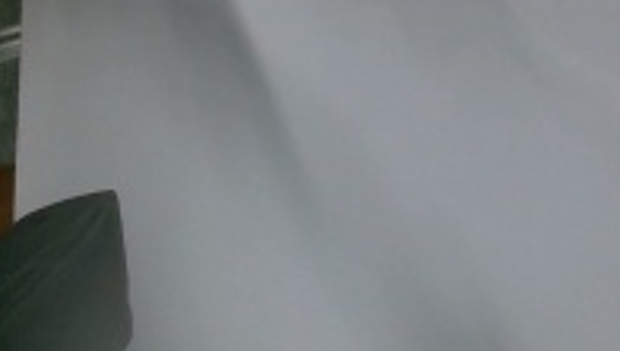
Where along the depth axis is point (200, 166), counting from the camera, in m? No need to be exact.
0.22
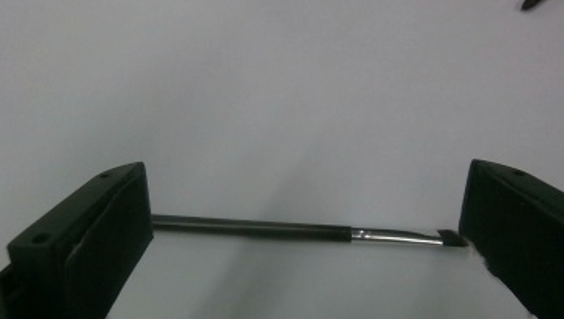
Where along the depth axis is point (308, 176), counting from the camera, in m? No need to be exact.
0.18
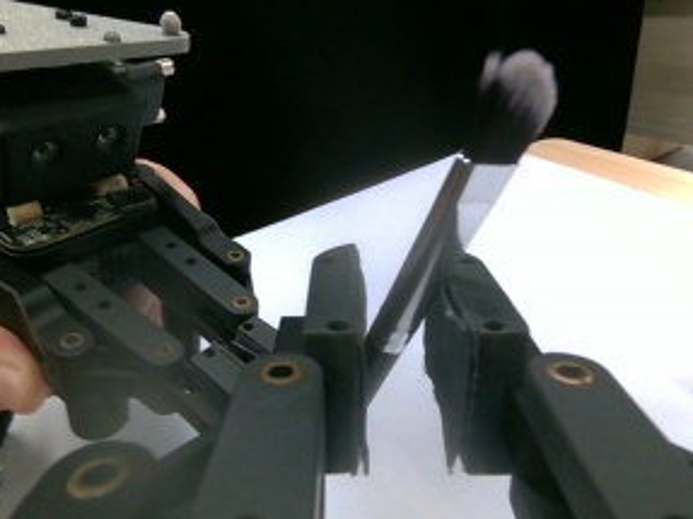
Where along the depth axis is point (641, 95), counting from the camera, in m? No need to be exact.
1.50
